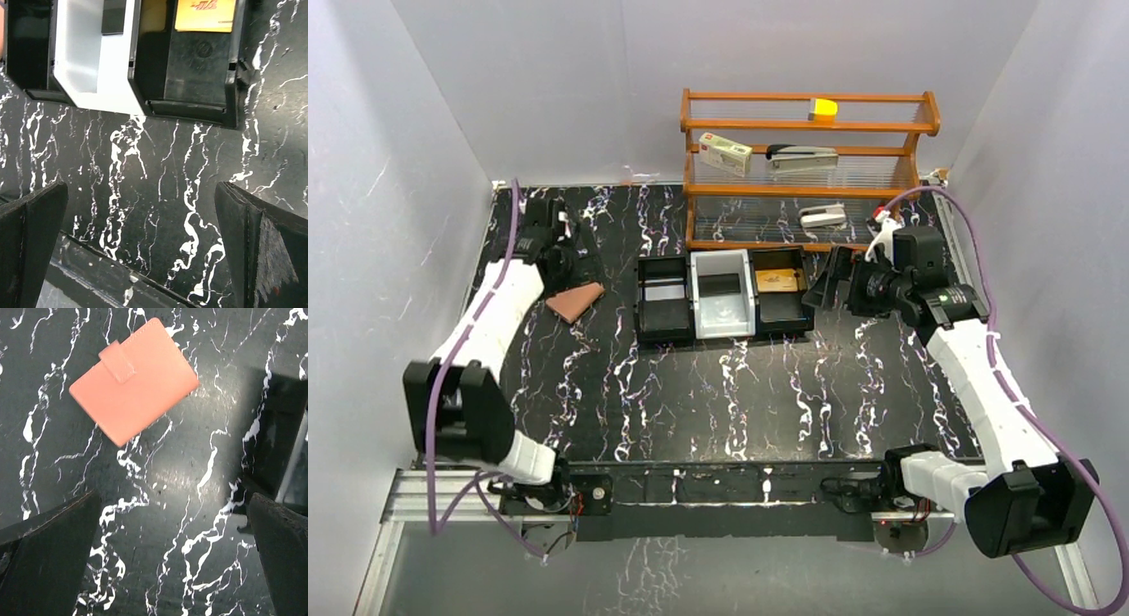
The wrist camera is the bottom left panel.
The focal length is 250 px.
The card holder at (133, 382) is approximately 10.3 cm in width.
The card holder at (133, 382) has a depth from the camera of 23.4 cm.
